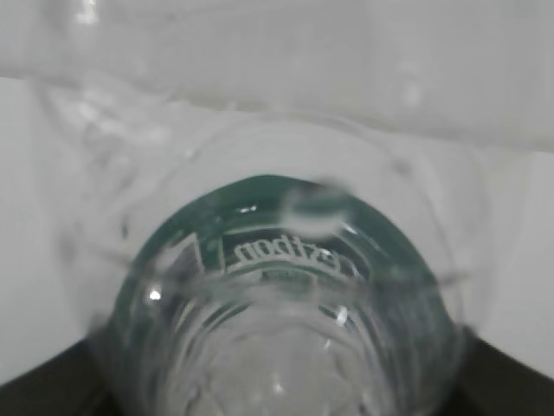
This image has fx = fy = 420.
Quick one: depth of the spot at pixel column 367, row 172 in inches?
around 13.3 inches
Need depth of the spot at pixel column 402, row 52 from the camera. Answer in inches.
around 13.6 inches
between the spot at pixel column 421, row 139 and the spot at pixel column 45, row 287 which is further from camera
the spot at pixel column 421, row 139
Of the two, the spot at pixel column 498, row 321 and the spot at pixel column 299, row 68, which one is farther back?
the spot at pixel column 299, row 68
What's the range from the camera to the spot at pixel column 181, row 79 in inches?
around 16.0 inches
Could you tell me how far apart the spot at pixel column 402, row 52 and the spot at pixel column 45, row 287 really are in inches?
around 12.0 inches
